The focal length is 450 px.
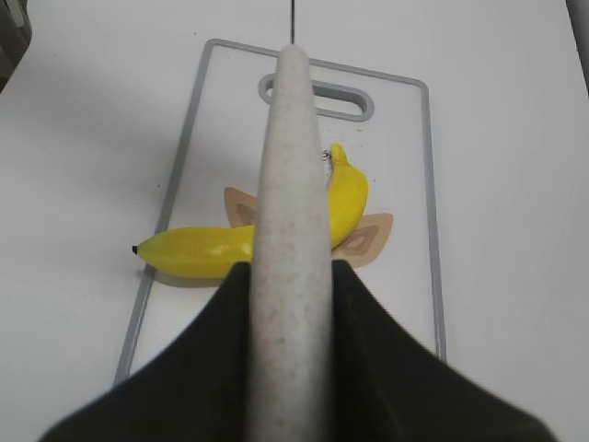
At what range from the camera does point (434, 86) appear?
1.473 feet

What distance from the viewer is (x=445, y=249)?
368 mm

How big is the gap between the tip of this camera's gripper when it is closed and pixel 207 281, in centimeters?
21.5

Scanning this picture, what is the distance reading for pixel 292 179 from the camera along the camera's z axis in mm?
113

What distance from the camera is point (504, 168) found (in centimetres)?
41.4

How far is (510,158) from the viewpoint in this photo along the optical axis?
421mm

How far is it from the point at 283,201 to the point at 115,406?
0.06 m

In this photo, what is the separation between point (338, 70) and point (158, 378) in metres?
0.40

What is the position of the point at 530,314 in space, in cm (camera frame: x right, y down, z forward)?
(18.1, 8.5, 35.3)

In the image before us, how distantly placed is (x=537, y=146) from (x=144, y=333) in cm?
38.0

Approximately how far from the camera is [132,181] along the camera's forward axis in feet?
1.17

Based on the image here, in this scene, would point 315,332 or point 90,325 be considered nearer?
point 315,332

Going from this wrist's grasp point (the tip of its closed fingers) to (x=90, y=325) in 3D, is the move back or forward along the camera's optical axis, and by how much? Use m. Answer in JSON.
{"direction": "forward", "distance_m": 0.183}

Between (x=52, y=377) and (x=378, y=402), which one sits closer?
(x=378, y=402)

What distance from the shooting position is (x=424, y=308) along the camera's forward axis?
339 millimetres

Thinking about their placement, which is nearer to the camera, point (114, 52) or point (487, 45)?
point (114, 52)

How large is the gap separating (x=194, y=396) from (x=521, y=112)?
0.47 meters

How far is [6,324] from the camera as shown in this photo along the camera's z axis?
298 mm

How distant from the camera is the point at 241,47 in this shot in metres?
0.43

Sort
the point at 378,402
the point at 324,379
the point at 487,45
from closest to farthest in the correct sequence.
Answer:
1. the point at 378,402
2. the point at 324,379
3. the point at 487,45

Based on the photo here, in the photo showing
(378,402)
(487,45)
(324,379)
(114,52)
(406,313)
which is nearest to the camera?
(378,402)

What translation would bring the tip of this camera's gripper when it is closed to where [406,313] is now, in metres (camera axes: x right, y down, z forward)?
(0.083, 0.055, 0.214)

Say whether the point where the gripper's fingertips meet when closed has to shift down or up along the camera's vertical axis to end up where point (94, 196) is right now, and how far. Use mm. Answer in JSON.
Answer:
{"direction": "up", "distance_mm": 31}

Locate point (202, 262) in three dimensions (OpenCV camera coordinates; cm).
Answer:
(-6.3, 3.9, 30.0)

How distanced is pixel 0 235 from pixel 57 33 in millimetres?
200

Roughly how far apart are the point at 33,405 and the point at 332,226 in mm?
221

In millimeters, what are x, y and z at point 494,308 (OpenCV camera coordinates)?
(153, 80, 351)
